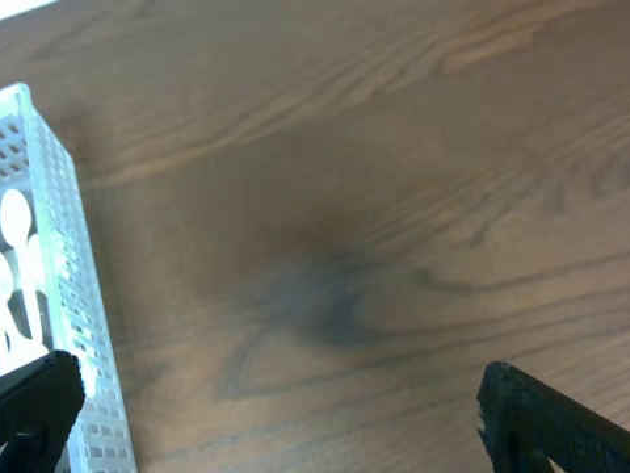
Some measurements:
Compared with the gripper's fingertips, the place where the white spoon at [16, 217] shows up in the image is higher.
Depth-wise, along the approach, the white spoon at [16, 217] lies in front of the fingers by 29.7 cm.
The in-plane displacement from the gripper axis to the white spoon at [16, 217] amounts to 24.8 cm left and 8.0 cm down.
